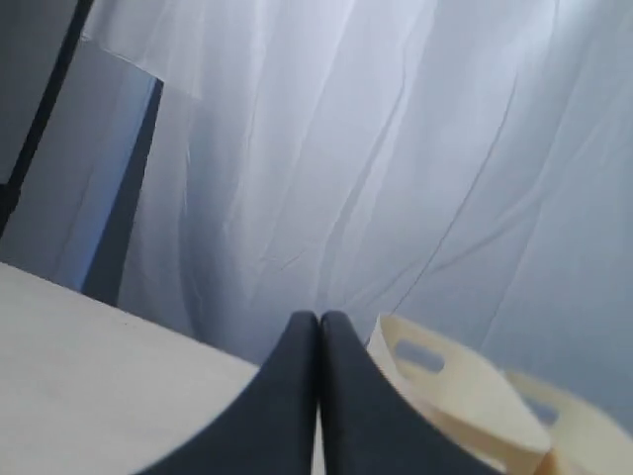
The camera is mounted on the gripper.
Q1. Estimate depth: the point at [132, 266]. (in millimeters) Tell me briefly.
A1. The point at [132, 266] has a depth from the camera of 984 mm.

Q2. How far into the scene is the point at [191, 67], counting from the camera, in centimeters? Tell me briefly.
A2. From the lens, the point at [191, 67] is about 84.8 cm away.

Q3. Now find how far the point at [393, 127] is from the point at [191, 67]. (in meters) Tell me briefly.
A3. The Euclidean distance from the point at [191, 67] to the point at [393, 127] measures 0.364 m.

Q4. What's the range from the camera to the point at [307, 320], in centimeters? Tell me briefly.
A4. In this image, the depth of the point at [307, 320] is roughly 10.9 cm.

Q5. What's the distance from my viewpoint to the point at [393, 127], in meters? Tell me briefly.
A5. The point at [393, 127] has a depth from the camera of 0.786 m.

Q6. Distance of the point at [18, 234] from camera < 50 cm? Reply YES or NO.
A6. NO

